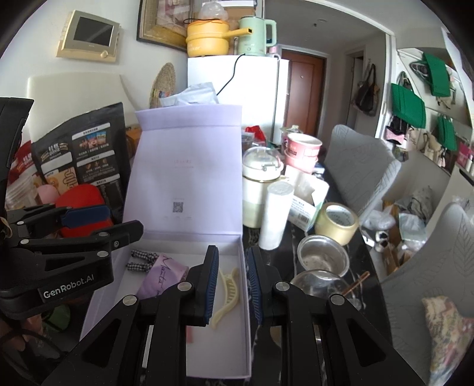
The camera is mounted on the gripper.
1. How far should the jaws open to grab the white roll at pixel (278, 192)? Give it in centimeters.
Probably around 4.3 cm.
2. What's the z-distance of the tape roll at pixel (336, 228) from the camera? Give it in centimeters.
33.8 cm or so.
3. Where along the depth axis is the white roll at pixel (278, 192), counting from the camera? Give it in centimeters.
Somewhere near 28.4 cm.
